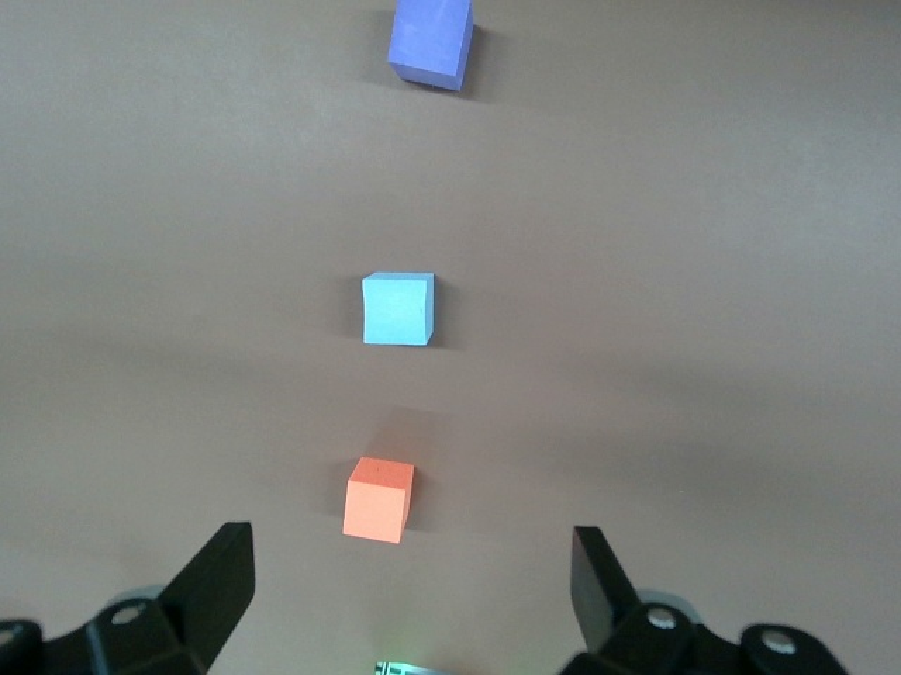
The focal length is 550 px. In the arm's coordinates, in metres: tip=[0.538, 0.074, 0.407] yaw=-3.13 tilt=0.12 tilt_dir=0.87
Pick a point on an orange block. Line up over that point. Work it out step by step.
Orange block: at (380, 484)
Spot straight below the gripper: (471, 315)
Gap right in the picture ~ -0.092 m
Gap up in the picture ~ -0.167 m
Picture right, in the arm's axes = (cos(yaw), sin(yaw)) = (cos(-3.13), sin(-3.13)) = (-1.000, -0.012)
Picture up, in the arm's axes = (-sin(yaw), cos(yaw)) = (0.012, -1.000)
Move = gap right * picture right + gap up * picture up = -0.092 * (-1.000, -0.012) + (-0.167) * (0.012, -1.000) = (0.090, 0.168) m
Goal = tip + move = (0.538, 0.074) + (0.090, 0.168) = (0.628, 0.242) m
Length of the move = sqrt(0.090**2 + 0.168**2) = 0.191 m
Lined up before the move (within 0.02 m)? 0.191 >= 0.02, so no
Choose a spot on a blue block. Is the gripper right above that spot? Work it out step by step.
Blue block: at (432, 28)
Spot straight below the gripper: (471, 315)
Gap right in the picture ~ -0.028 m
Gap up in the picture ~ 0.252 m
Picture right, in the arm's axes = (cos(yaw), sin(yaw)) = (cos(-3.13), sin(-3.13)) = (-1.000, -0.012)
Picture up, in the arm's axes = (-sin(yaw), cos(yaw)) = (0.012, -1.000)
Move = gap right * picture right + gap up * picture up = -0.028 * (-1.000, -0.012) + 0.252 * (0.012, -1.000) = (0.031, -0.252) m
Goal = tip + move = (0.538, 0.074) + (0.031, -0.252) = (0.569, -0.178) m
Length of the move = sqrt(0.031**2 + (-0.252)**2) = 0.254 m
Lined up (within 0.02 m)? 0.254 >= 0.02, so no
